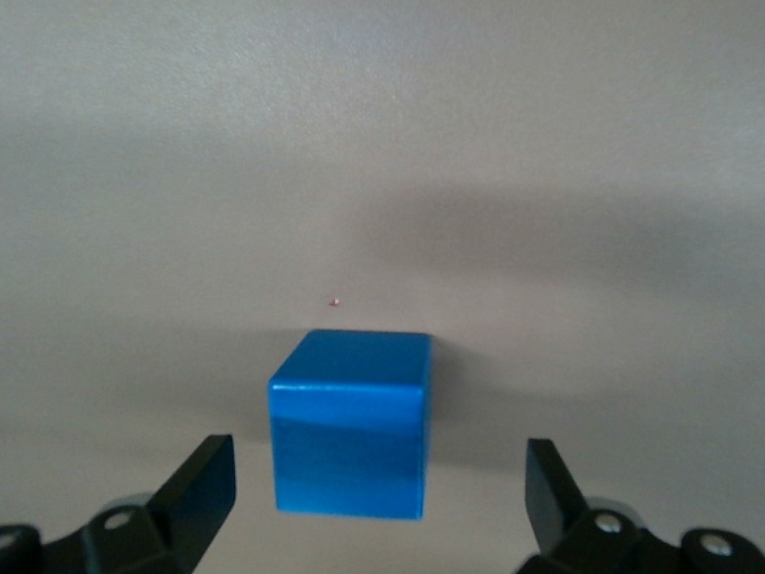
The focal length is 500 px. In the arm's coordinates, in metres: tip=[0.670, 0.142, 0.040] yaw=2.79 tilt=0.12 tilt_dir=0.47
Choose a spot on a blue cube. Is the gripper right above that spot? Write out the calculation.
Blue cube: at (350, 443)
Spot straight below the gripper: (385, 451)
Error right in the picture ≈ -0.011 m
Error up in the picture ≈ 0.006 m
Picture right, in the arm's axes = (cos(yaw), sin(yaw)) = (cos(2.79), sin(2.79)) = (-0.939, 0.344)
Picture up, in the arm's axes = (-sin(yaw), cos(yaw)) = (-0.344, -0.939)
Move = error right × picture right + error up × picture up = -0.011 × (-0.939, 0.344) + 0.006 × (-0.344, -0.939) = (0.008, -0.009) m
Goal = tip + move = (0.670, 0.142) + (0.008, -0.009) = (0.678, 0.133) m
Distance to move = √(0.008² + (-0.009)²) = 0.012 m
Lined up (within 0.02 m)? 0.012 < 0.02, so yes
